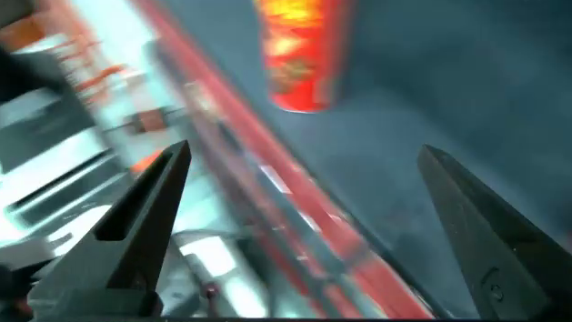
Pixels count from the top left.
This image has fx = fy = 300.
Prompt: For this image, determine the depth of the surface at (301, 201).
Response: I'd estimate 0.308 m.

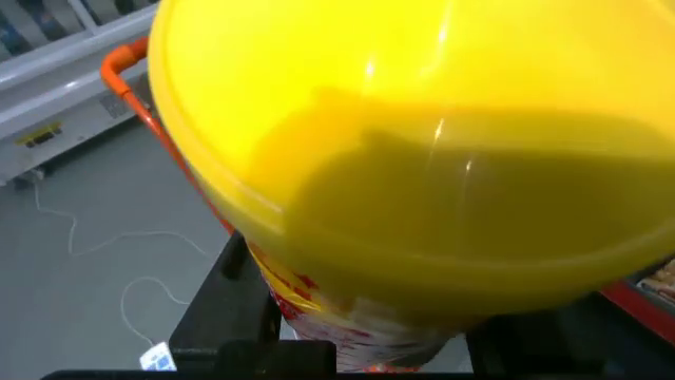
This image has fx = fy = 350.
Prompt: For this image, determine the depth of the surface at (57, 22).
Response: I'd estimate 0.830 m.

